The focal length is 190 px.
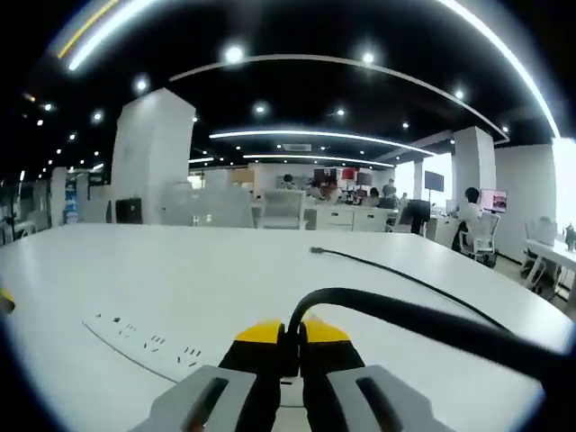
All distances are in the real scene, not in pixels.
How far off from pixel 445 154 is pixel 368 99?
350.3 centimetres

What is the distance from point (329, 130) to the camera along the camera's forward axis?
4.719 metres

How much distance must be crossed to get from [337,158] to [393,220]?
3.847 meters

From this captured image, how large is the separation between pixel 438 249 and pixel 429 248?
0.110 ft

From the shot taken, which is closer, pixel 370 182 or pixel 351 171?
pixel 370 182

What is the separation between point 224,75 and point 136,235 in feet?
10.432

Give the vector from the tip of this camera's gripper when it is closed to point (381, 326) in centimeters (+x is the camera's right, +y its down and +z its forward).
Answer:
(8.8, 5.1, 4.4)

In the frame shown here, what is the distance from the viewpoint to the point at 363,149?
201.70 inches

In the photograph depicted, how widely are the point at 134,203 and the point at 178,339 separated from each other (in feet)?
8.367

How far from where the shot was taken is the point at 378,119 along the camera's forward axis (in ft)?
11.815

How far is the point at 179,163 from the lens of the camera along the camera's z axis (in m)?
2.635

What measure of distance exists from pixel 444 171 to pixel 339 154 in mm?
3439

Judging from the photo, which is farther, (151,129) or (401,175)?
(401,175)

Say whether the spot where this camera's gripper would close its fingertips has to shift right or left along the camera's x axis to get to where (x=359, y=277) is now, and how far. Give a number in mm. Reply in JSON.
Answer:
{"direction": "right", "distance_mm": 105}

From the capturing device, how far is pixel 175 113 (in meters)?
2.210

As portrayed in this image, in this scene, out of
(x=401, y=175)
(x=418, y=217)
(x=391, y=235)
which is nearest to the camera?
(x=391, y=235)

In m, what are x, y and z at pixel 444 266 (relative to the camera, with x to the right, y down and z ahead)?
(0.347, 0.086, 0.321)

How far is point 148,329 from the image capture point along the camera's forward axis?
0.138 m

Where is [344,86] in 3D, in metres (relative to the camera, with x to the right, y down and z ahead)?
(0.956, -2.519, 2.591)

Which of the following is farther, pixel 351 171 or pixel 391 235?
pixel 351 171

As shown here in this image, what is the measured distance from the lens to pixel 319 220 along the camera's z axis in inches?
78.42

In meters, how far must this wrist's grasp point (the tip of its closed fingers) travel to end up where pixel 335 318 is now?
0.090

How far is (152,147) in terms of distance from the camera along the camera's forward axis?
1931mm

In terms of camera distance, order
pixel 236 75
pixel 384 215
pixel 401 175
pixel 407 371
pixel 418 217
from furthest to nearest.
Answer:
1. pixel 401 175
2. pixel 236 75
3. pixel 384 215
4. pixel 418 217
5. pixel 407 371

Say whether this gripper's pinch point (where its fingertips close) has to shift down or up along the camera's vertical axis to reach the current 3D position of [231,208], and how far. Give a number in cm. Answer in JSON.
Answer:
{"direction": "up", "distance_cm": 16.1}

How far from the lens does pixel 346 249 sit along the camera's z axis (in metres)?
0.458

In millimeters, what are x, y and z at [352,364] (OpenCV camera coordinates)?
(29, 64, 70)
